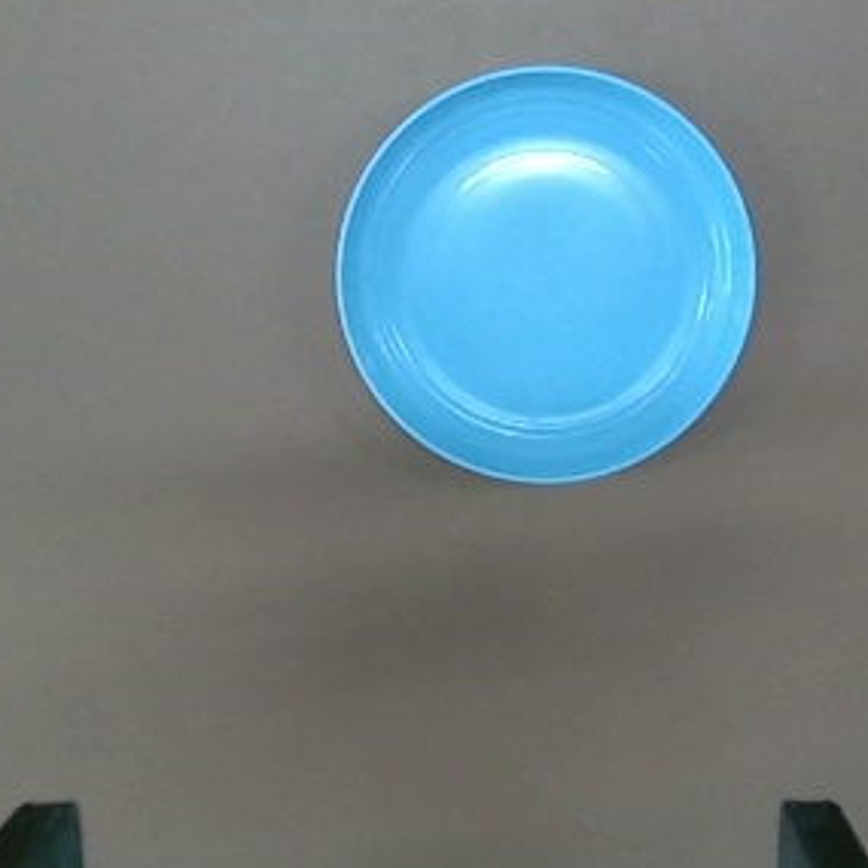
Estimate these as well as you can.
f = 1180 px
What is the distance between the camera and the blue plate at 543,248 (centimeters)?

57.3 centimeters.

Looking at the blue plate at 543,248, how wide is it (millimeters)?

197 millimeters.

